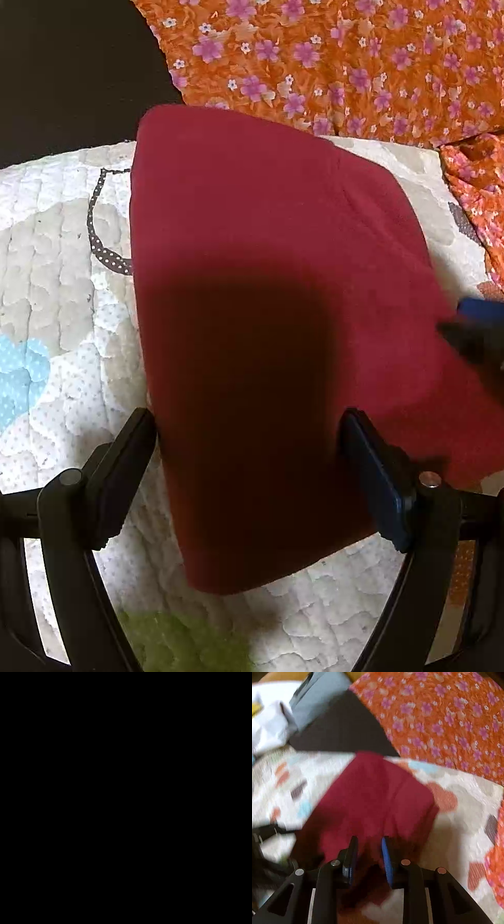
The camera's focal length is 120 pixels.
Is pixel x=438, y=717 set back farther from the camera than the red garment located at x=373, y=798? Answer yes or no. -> Yes.
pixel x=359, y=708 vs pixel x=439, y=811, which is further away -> Pixel x=359, y=708.
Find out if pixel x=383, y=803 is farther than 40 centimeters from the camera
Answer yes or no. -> No.
